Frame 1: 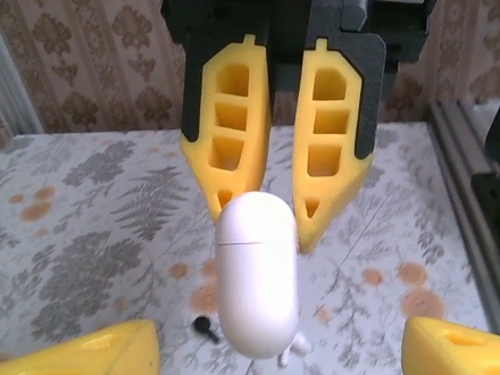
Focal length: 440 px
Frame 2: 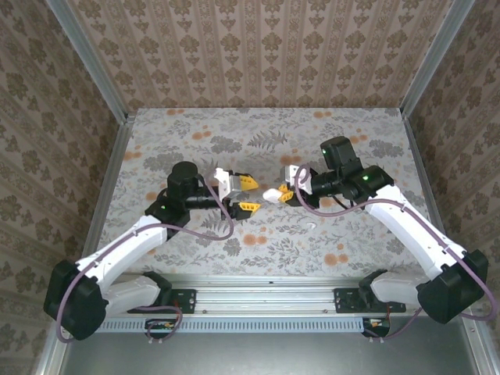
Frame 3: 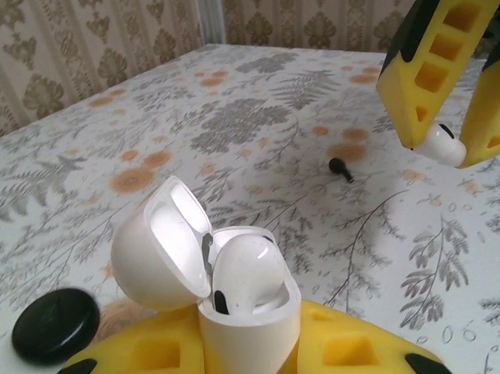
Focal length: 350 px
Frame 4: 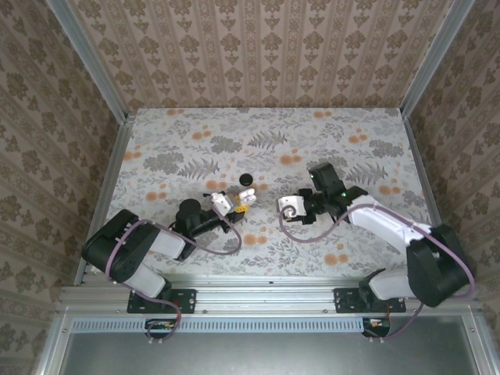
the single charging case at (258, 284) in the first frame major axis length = 4 cm
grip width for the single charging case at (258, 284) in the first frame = 2 cm
